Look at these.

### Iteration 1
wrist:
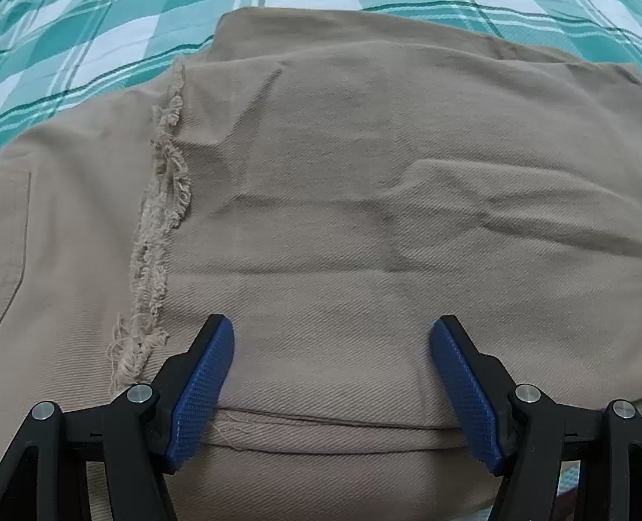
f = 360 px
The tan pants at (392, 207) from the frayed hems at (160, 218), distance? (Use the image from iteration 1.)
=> about 3.5 inches
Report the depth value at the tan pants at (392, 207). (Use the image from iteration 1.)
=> about 4.9 inches

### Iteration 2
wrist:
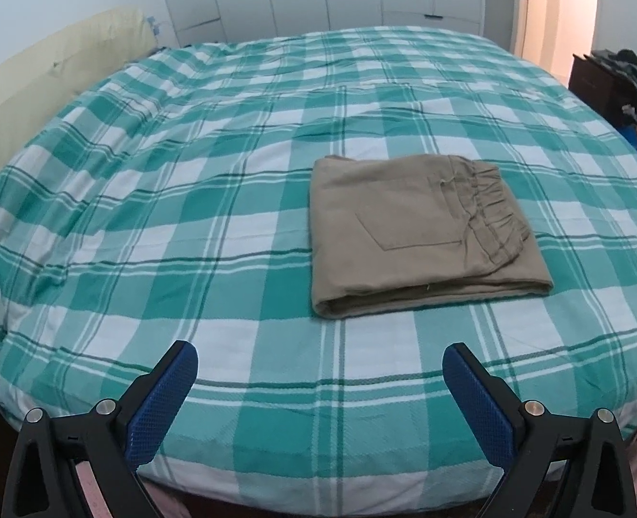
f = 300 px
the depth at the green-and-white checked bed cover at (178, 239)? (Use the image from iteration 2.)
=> about 16.7 inches
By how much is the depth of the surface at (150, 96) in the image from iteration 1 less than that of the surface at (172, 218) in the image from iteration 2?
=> 11.5 inches
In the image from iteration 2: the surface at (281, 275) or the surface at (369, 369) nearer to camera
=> the surface at (369, 369)
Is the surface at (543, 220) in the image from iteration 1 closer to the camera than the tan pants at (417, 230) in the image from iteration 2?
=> yes
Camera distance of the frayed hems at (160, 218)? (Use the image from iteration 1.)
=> about 5.1 inches
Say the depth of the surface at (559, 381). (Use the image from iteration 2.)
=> about 8.3 inches
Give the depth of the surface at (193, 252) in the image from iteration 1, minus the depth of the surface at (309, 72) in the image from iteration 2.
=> -25.5 inches
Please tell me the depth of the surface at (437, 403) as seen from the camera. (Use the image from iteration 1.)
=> about 3.9 inches
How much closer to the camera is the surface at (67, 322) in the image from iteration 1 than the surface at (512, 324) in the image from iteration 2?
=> 5.8 inches
